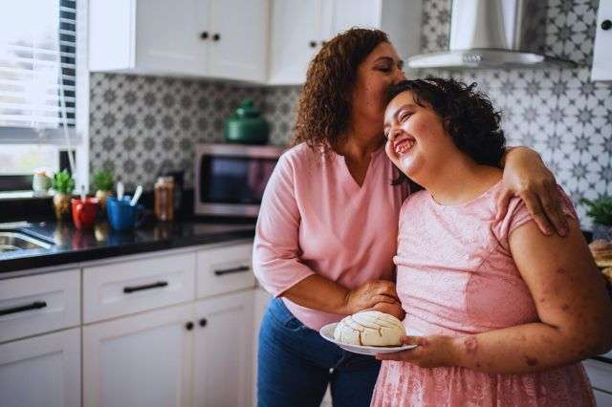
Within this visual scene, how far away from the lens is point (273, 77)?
290 centimetres

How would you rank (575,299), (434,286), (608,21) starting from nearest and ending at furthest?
(575,299)
(434,286)
(608,21)

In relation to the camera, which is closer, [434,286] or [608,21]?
[434,286]

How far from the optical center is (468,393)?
1046mm

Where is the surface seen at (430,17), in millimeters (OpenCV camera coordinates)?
(558, -832, 2629)

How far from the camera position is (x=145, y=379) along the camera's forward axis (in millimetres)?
2203

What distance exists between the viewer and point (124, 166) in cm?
278

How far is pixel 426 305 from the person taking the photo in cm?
111

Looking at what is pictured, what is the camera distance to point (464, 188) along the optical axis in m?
1.09

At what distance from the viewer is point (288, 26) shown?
110 inches

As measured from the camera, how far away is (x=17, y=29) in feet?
8.07

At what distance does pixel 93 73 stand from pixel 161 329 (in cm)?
120

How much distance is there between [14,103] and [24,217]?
1.59 feet

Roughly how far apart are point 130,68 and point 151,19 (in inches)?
8.7

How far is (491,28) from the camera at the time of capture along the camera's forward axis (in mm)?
2088

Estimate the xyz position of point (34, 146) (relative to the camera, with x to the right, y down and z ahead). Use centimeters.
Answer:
(-119, -25, 258)

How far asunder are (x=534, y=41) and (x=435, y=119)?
4.54 feet

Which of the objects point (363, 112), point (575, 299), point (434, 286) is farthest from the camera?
point (363, 112)

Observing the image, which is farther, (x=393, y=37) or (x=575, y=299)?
(x=393, y=37)

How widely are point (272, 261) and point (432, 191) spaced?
0.43 meters

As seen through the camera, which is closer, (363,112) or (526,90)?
(363,112)

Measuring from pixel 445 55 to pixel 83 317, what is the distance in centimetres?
154

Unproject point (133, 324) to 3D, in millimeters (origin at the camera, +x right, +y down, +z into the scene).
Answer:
(-621, 435, 2115)
